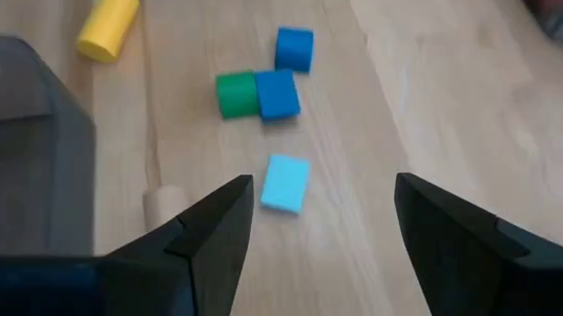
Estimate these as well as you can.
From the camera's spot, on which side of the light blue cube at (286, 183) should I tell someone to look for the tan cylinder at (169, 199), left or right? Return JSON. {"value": "left"}
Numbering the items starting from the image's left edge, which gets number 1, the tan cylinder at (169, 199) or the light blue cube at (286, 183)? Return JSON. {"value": "the tan cylinder"}
